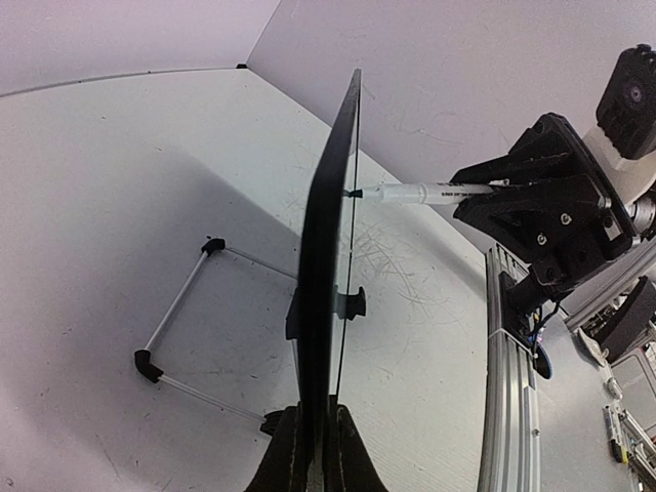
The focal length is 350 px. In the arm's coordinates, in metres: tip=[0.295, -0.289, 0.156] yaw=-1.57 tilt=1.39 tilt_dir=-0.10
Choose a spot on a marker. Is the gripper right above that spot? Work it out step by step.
Marker: at (410, 193)
Going straight down, the gripper lands at: (201, 488)
Error right in the picture ≈ 0.024 m
Error up in the picture ≈ 0.090 m
Picture right, in the arm's axes = (cos(yaw), sin(yaw)) = (cos(-1.57), sin(-1.57)) = (0.001, -1.000)
Picture up, in the arm's axes = (-sin(yaw), cos(yaw)) = (1.000, 0.001)
Move = error right * picture right + error up * picture up = 0.024 * (0.001, -1.000) + 0.090 * (1.000, 0.001) = (0.090, -0.024) m
Goal = tip + move = (0.295, -0.289) + (0.090, -0.024) = (0.385, -0.313) m
Distance to move = sqrt(0.090^2 + (-0.024)^2) = 0.093 m
Lined up (within 0.02 m)? 0.093 >= 0.02, so no
